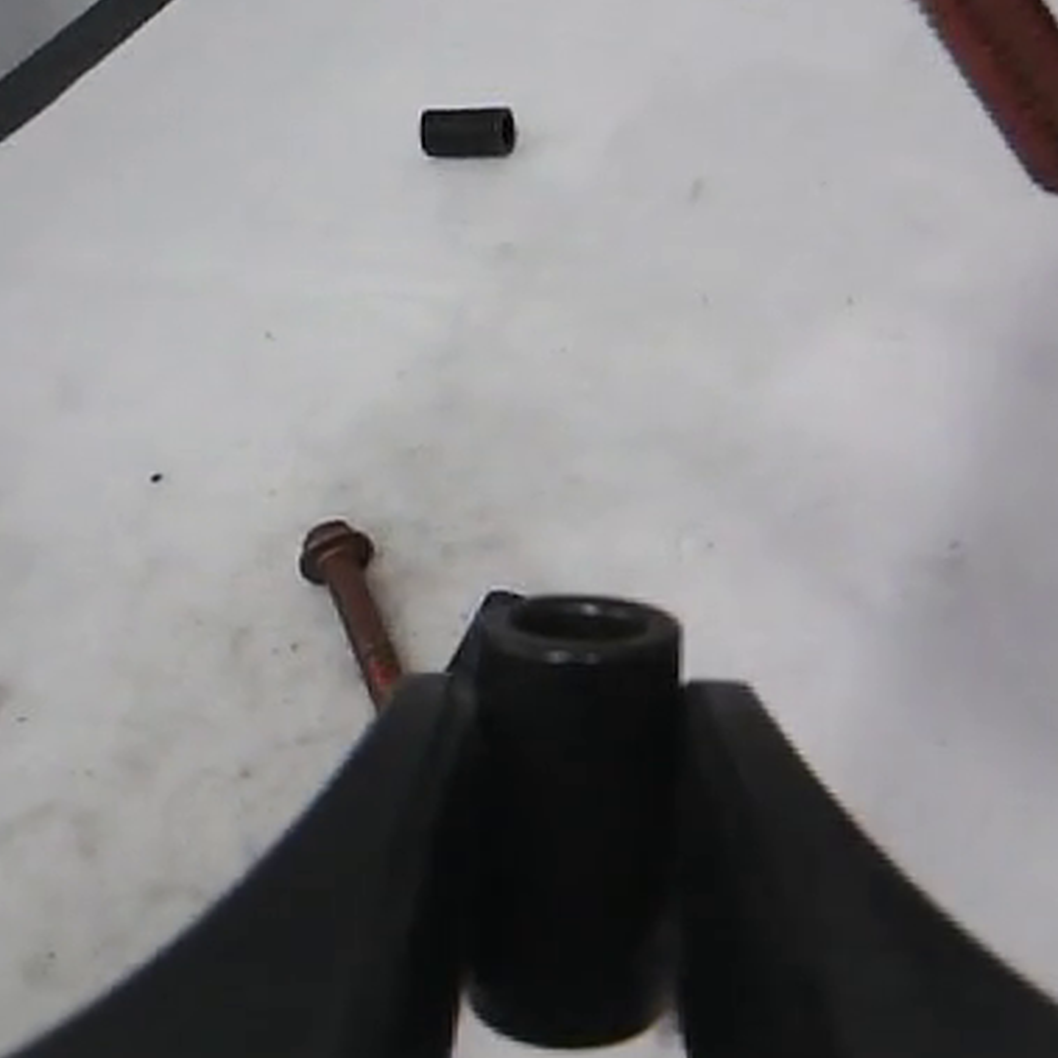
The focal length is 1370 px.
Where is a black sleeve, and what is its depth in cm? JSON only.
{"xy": [565, 850], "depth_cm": 10.6}
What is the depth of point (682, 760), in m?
0.11
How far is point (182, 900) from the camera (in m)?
0.31
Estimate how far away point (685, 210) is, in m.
0.47
